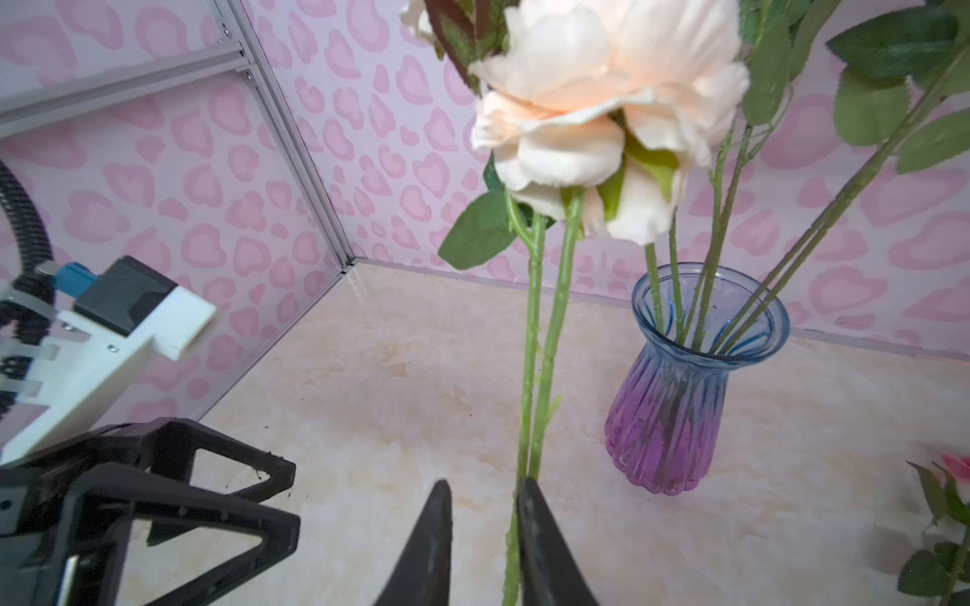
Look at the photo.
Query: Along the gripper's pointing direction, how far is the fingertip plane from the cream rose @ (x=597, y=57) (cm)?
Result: Roughly 2.5cm ahead of the tips.
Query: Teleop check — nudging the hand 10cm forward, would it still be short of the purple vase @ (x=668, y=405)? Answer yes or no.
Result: yes
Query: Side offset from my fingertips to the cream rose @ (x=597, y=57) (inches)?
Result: 1.0in right to line up with the cream rose @ (x=597, y=57).
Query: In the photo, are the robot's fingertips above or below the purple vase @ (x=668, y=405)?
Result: The robot's fingertips appear below the purple vase @ (x=668, y=405) in the photo.
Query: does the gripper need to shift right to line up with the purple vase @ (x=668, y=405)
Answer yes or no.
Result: yes
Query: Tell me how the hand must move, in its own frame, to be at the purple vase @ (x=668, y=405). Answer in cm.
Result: The TCP reaches the purple vase @ (x=668, y=405) after a tool-frame translation of 16.7cm right, 12.1cm down and 16.6cm forward.
